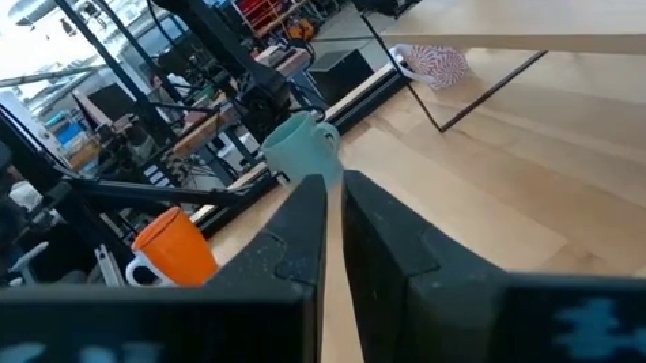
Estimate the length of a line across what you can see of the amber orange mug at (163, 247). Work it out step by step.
True size ≈ 10.5 cm
Edge pixels: (132, 247), (208, 247)
Size in pixels = 208 - 132 = 76 px
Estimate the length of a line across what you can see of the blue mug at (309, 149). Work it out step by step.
True size ≈ 10.9 cm
Edge pixels: (261, 149), (337, 149)
Size in pixels = 337 - 261 = 76 px
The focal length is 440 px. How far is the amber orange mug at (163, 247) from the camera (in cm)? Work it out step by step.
Depth = focal length * true size / size in pixels = 440 * 10.5 / 76 = 60.8 cm
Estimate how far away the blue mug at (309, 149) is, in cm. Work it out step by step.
Depth = focal length * true size / size in pixels = 440 * 10.9 / 76 = 63.1 cm
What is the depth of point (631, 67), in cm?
42.1
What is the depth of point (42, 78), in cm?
421.5
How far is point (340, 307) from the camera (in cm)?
39.7
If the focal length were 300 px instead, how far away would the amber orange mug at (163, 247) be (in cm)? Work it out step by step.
Depth = focal length * true size / size in pixels = 300 * 10.5 / 76 = 41.4 cm
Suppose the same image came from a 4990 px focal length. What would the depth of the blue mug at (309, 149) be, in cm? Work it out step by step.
Depth = focal length * true size / size in pixels = 4990 * 10.9 / 76 = 715.7 cm
